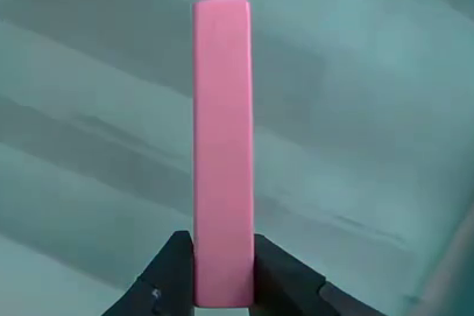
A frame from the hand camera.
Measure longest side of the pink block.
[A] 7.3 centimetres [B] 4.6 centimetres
A
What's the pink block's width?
1.3 centimetres
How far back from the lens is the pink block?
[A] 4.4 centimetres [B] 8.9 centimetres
B
